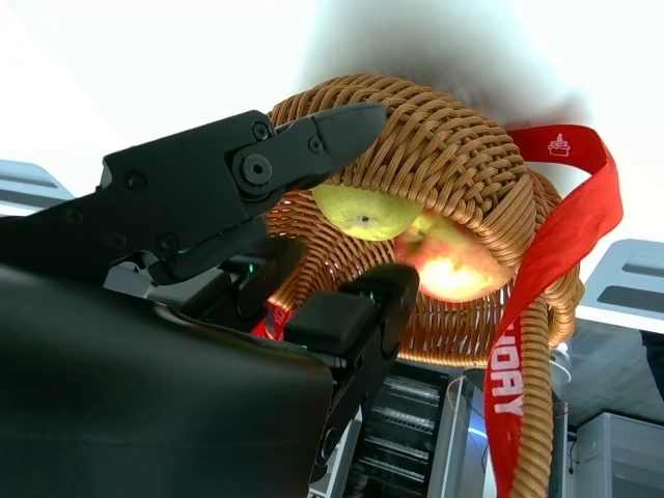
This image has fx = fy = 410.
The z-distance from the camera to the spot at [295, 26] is 8 inches.
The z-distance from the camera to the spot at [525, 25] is 7 inches.
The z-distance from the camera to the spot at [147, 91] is 11 inches.
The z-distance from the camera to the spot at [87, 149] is 14 inches.
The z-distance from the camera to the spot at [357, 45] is 8 inches.
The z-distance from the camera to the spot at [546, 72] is 7 inches.
